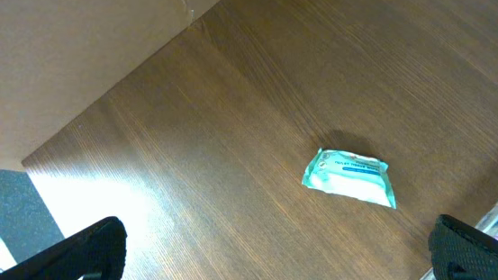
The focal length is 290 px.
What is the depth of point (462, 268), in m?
0.080
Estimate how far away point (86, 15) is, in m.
0.398
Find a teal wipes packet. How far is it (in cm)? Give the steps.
Pixel: (347, 174)
Edges: (309, 165), (390, 184)
Apparent span = sqrt((390 - 309)**2 + (184 - 165)**2) = 83 px
Real span ~ 11.0 cm
Depth = focal length * real span / apparent span = 290 * 11.0 / 83 = 38.4 cm
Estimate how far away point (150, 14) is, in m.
0.470
